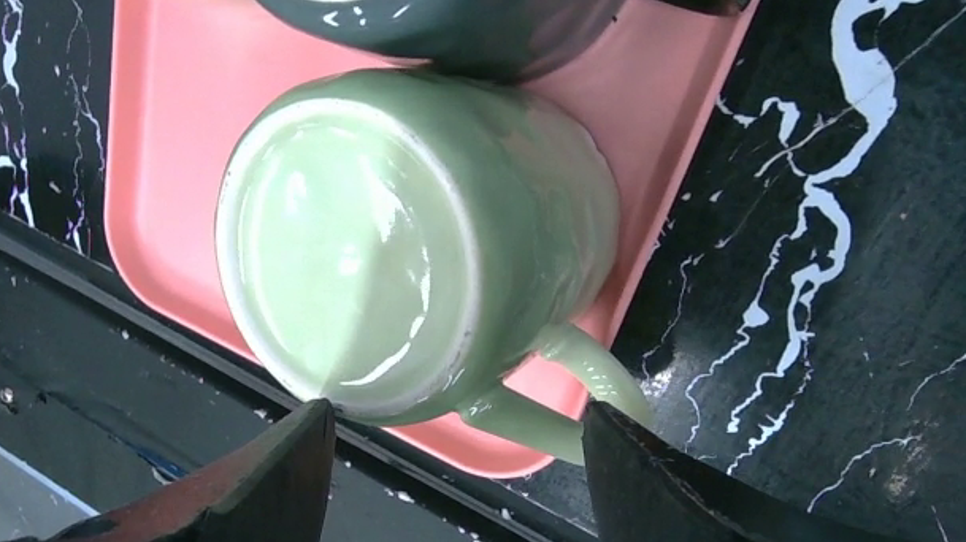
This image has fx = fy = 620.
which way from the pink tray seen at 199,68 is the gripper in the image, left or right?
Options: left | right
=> right
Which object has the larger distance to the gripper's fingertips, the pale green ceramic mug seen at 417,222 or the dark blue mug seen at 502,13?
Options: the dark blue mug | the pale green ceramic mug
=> the dark blue mug
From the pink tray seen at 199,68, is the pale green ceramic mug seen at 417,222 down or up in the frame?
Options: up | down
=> down
